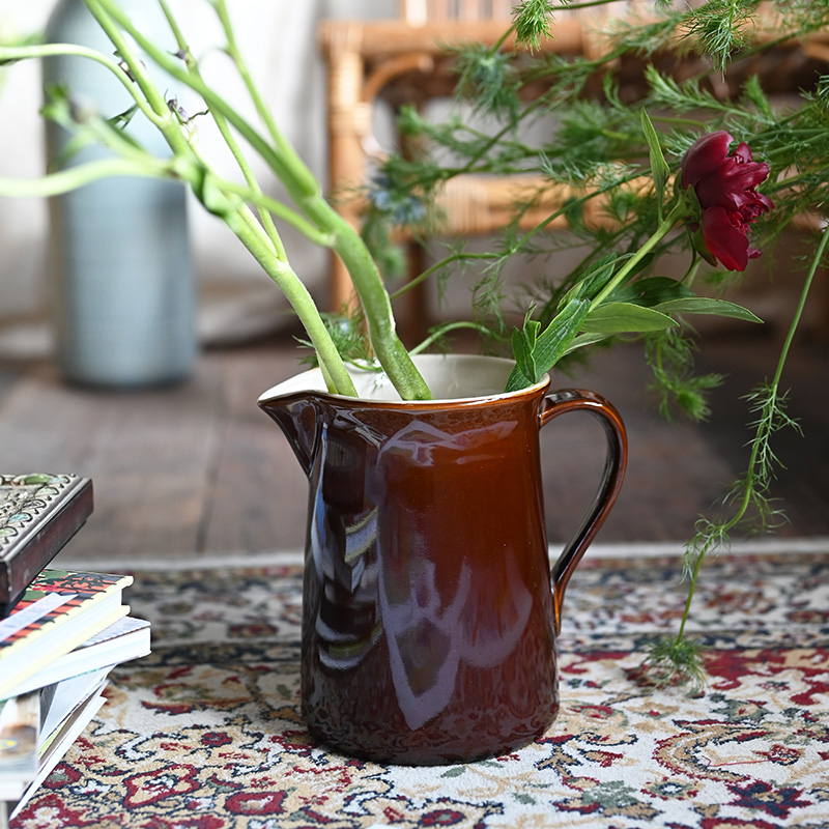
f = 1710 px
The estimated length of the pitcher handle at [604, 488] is 0.13 m.
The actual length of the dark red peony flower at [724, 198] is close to 0.07 m.
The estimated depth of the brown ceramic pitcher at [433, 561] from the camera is 0.86 m.
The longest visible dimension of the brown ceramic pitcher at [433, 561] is 0.21 m.
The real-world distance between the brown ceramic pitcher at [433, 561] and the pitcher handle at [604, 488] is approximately 0.12 m.
